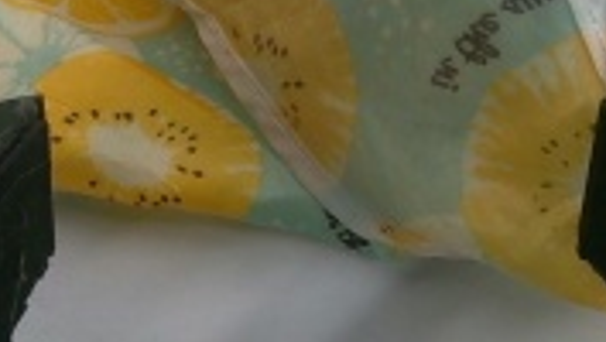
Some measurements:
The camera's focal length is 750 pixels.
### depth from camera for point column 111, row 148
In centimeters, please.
~13.3 centimetres

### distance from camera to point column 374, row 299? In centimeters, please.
~15.4 centimetres

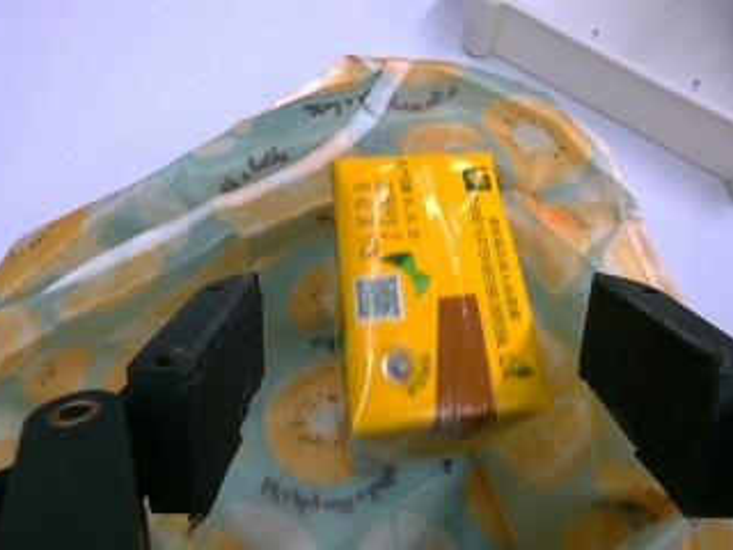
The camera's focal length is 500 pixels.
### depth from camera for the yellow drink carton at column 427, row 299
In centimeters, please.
~10.3 centimetres

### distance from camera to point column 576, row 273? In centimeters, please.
~15.5 centimetres

